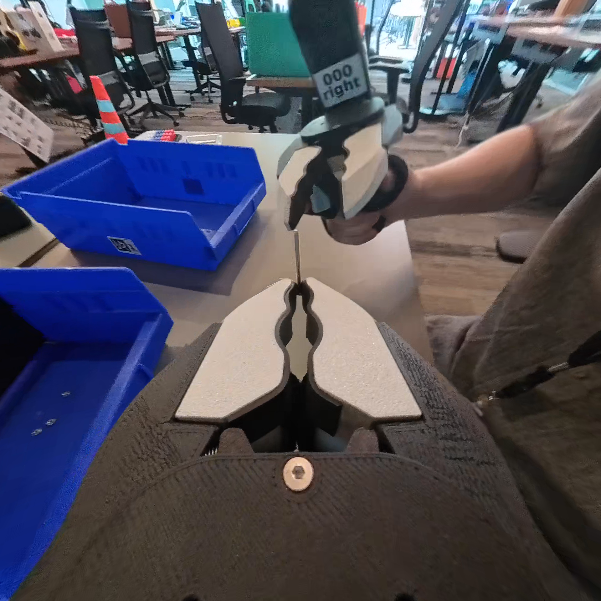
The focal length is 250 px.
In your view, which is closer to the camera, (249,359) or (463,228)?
(249,359)

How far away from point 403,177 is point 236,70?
2.54 metres

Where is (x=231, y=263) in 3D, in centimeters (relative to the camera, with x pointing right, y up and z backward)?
(-10.5, 5.6, -38.3)

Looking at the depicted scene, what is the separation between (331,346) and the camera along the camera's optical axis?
8.4 centimetres

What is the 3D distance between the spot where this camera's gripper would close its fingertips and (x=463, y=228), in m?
1.95

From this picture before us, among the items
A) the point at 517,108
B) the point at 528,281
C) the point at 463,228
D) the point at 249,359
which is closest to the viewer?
the point at 249,359

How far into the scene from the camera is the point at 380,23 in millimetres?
3233

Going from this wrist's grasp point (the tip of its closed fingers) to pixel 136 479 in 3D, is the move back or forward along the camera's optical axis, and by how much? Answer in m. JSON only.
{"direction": "back", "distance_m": 0.091}

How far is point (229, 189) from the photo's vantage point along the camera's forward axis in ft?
1.54

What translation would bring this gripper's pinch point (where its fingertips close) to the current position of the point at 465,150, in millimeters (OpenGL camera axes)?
(1667, 1505, -2396)

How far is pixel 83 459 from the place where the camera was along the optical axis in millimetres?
173

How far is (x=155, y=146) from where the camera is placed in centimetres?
44.8

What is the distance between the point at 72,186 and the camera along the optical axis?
406 millimetres

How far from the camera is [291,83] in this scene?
1508 millimetres

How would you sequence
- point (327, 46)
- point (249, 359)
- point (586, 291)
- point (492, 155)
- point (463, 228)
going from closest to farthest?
point (249, 359), point (327, 46), point (586, 291), point (492, 155), point (463, 228)

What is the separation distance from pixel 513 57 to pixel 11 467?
454.9 cm

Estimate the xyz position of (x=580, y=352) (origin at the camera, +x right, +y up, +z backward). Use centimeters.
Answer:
(21.8, -4.1, -19.6)

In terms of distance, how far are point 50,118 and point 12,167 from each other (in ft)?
5.46

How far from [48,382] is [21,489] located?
9.5 cm

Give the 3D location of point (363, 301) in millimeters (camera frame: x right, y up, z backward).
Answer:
(82, -1, -329)

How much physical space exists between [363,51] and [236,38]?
695.5 cm

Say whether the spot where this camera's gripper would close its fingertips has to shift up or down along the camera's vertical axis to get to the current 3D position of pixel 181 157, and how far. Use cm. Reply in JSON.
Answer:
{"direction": "up", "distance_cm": 24.6}

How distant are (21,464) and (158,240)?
10.08 inches

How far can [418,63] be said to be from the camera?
164.6 cm

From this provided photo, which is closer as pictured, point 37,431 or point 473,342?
point 37,431

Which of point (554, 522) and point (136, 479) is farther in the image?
point (554, 522)

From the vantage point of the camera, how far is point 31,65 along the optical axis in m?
1.85
